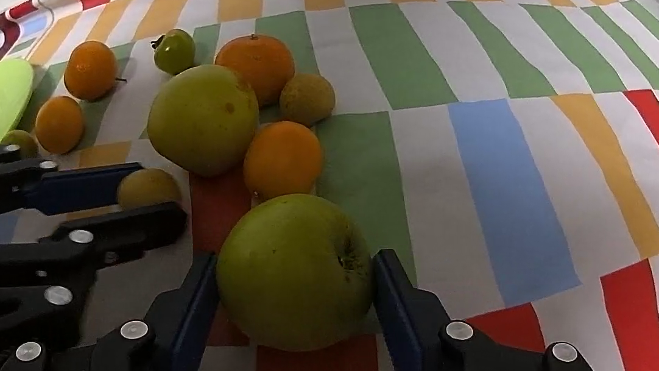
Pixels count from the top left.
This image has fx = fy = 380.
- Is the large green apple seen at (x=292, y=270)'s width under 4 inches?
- yes
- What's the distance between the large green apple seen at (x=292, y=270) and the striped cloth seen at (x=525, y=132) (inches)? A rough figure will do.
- ~6 inches
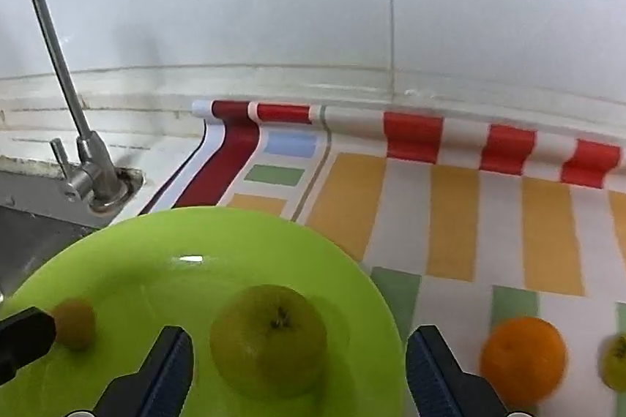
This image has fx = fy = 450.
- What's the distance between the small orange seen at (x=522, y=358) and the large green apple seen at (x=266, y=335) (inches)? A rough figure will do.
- ~4 inches
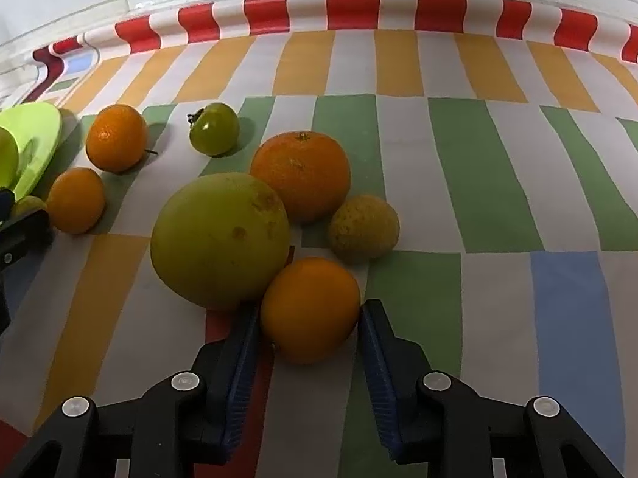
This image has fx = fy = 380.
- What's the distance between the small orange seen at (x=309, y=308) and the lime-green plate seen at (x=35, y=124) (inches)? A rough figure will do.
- ~11 inches
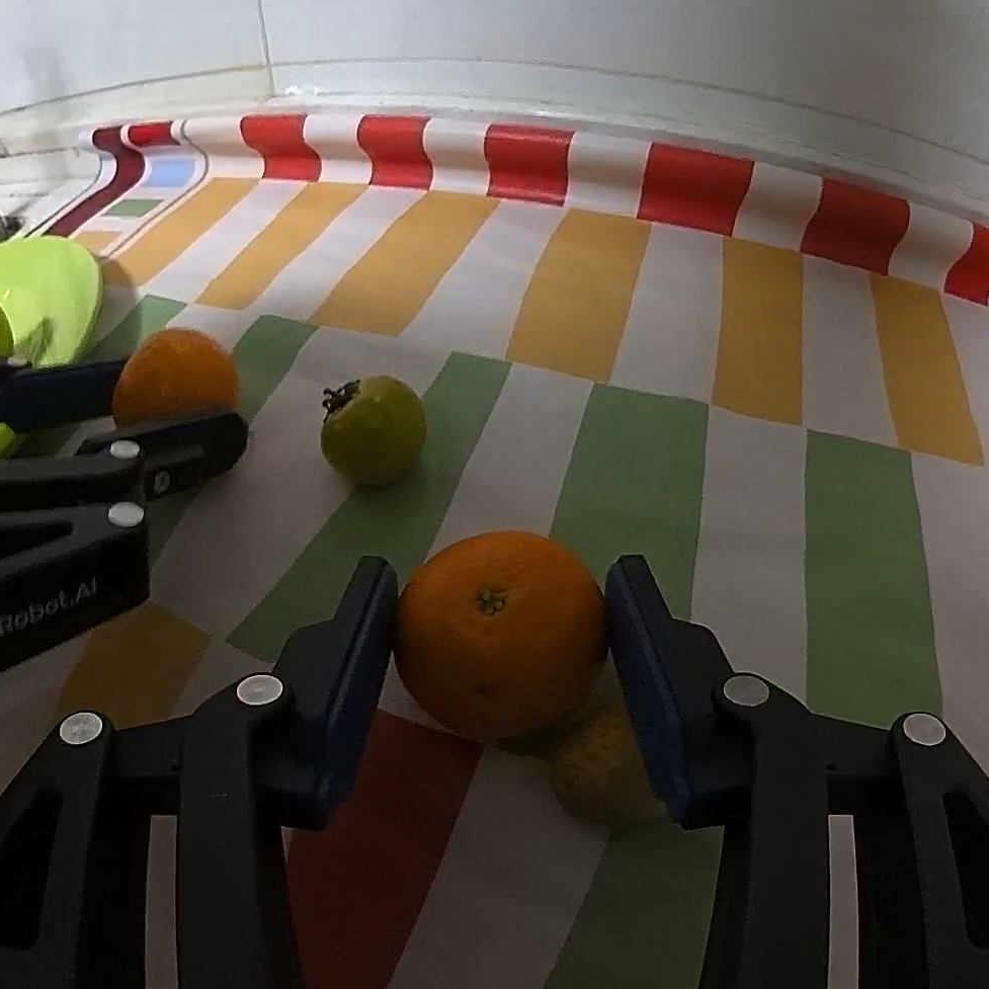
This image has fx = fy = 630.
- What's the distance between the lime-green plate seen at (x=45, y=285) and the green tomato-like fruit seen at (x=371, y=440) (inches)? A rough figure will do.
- ~8 inches
